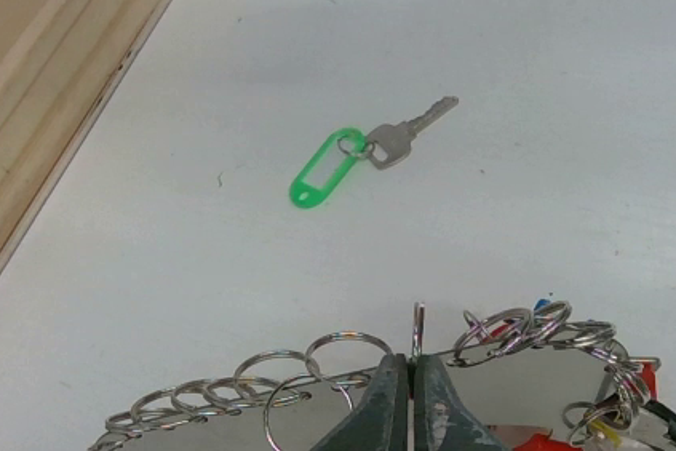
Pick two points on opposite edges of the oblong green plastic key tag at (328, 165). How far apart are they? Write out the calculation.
Physical span ≈ 4.9 cm
Edges: (297, 205), (357, 129)
Apparent span = √((357 - 297)² + (205 - 129)²) = 97 px
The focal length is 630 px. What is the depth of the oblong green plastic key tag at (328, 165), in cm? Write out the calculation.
Distance = focal length × physical span / apparent span = 630 × 4.9 / 97 = 31.8 cm
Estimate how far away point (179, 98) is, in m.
0.360
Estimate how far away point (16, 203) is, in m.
0.334
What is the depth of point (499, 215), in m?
0.266
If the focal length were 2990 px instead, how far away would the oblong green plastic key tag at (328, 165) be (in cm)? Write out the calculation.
Distance = focal length × physical span / apparent span = 2990 × 4.9 / 97 = 151.0 cm
